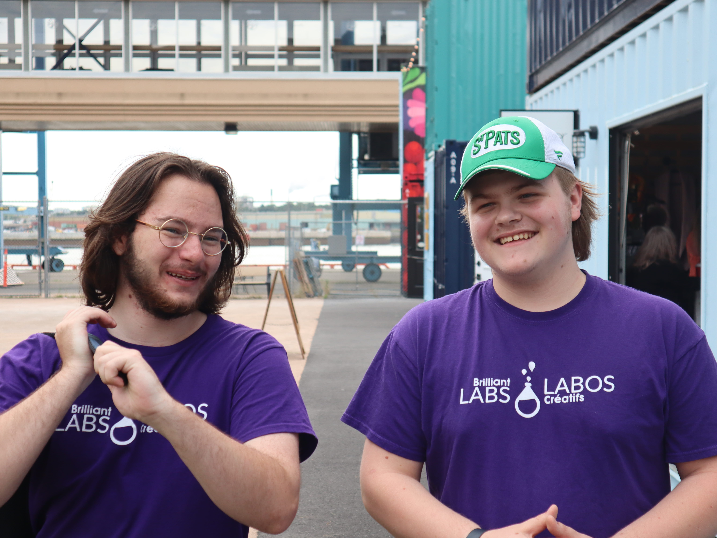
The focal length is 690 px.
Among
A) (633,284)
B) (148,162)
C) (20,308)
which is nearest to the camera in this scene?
(148,162)

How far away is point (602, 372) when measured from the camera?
1733 mm

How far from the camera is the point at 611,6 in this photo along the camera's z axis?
5.29 meters

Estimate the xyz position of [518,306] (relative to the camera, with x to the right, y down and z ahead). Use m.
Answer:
(0.44, 0.10, 1.87)

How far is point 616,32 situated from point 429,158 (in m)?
6.94

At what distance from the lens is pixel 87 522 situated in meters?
1.78

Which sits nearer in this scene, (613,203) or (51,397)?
(51,397)

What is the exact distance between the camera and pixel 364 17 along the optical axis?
23.0m

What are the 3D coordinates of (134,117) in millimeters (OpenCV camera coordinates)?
(-7152, -4831, 22131)

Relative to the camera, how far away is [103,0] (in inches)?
889

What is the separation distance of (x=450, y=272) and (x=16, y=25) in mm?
19302

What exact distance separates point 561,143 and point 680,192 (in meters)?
6.25

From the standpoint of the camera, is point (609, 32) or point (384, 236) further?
point (384, 236)

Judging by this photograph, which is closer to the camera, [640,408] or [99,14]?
[640,408]

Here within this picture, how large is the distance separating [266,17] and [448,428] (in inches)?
906

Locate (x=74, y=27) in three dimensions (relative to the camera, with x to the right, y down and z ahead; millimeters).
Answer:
(-9256, -7861, 22546)

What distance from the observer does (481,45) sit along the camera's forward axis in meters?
10.8

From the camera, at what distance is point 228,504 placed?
1666mm

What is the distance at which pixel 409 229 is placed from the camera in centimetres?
1582

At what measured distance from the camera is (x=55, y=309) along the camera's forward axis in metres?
15.0

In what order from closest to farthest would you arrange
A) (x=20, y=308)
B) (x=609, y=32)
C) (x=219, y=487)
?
(x=219, y=487)
(x=609, y=32)
(x=20, y=308)

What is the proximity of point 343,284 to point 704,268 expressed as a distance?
56.5ft

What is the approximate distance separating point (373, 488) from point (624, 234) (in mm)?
4649
